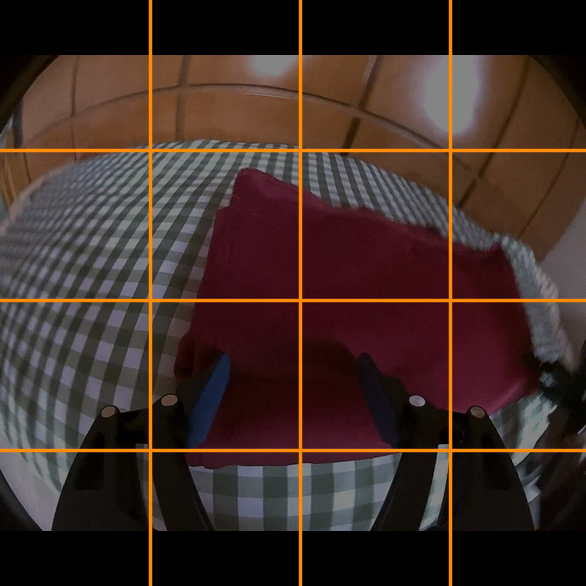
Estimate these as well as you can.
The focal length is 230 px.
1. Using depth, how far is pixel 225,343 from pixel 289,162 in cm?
About 35 centimetres
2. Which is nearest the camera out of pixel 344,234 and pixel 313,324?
Pixel 313,324
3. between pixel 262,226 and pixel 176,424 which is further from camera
Pixel 262,226
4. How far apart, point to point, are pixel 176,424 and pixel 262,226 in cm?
About 17 centimetres
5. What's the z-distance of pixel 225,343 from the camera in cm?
About 13 centimetres
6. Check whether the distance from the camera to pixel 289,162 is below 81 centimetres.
Yes
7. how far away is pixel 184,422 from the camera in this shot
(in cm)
About 7 centimetres
